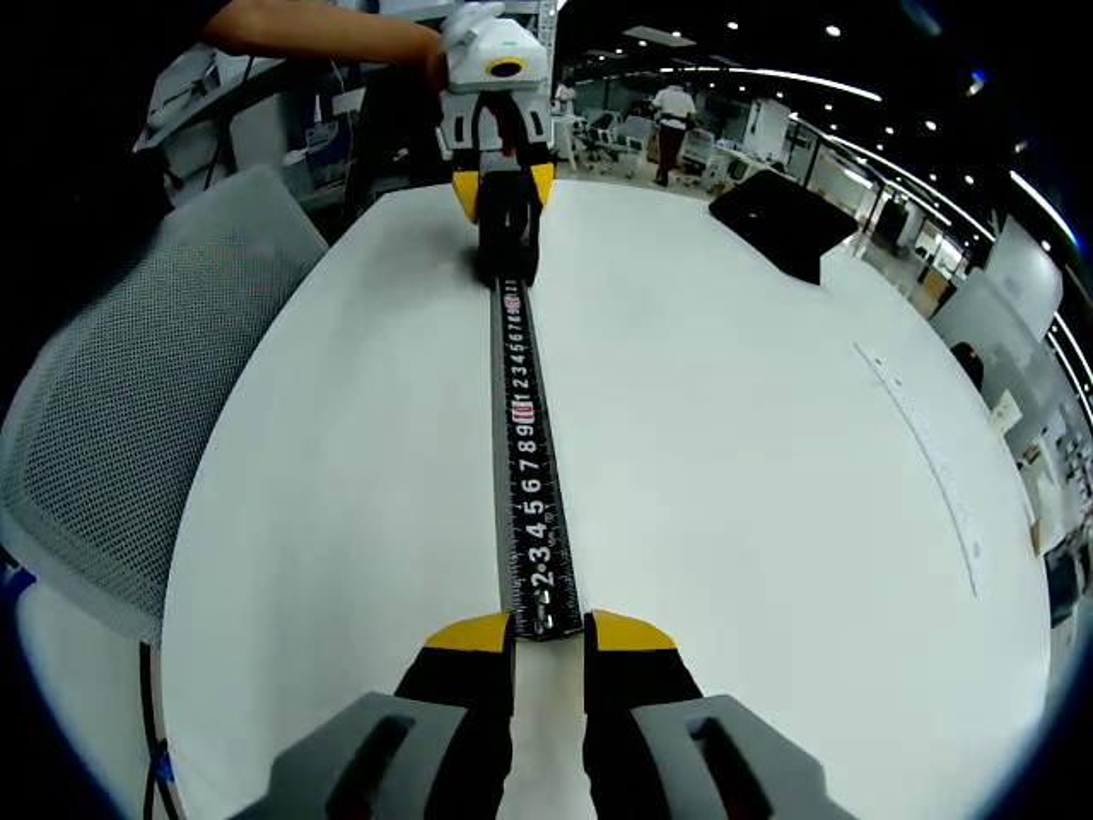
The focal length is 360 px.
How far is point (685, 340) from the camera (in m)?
0.239
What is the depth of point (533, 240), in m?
0.241
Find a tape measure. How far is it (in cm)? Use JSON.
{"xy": [543, 602], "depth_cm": 12.3}
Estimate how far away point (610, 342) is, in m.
0.229
